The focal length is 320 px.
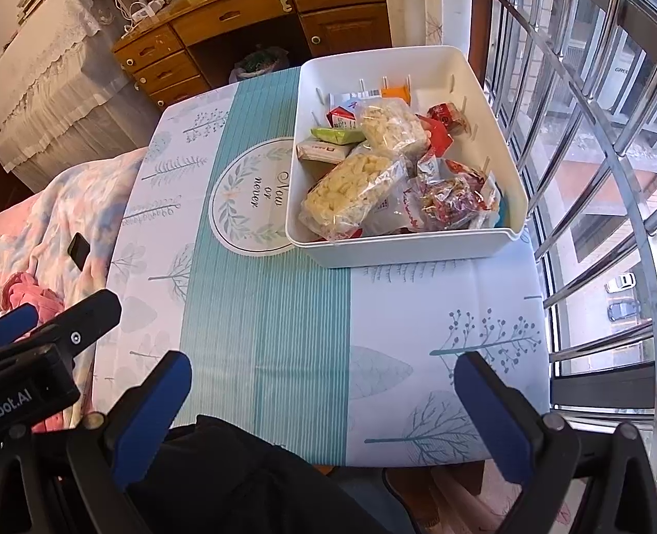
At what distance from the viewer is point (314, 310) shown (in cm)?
36.4

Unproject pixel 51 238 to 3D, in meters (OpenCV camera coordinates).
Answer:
(-0.923, -0.091, 0.749)

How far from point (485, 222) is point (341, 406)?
0.798 ft

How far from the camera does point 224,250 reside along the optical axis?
0.422 m

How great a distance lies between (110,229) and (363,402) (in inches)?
28.01

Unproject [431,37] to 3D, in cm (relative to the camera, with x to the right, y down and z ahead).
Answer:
(20.2, -44.1, 46.8)

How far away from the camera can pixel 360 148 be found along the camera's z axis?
357 mm

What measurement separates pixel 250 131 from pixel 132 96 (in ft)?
4.042

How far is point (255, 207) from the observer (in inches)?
17.11

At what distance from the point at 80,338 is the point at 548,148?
1.229 meters

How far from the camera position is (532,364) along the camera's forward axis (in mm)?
285

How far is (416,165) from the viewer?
314 millimetres

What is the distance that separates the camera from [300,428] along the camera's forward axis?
0.320 meters

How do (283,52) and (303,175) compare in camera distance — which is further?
(283,52)

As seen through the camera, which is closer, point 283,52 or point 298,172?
point 298,172

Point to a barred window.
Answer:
[632, 164]

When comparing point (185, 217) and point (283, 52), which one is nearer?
point (185, 217)

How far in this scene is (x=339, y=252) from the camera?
12.27 inches
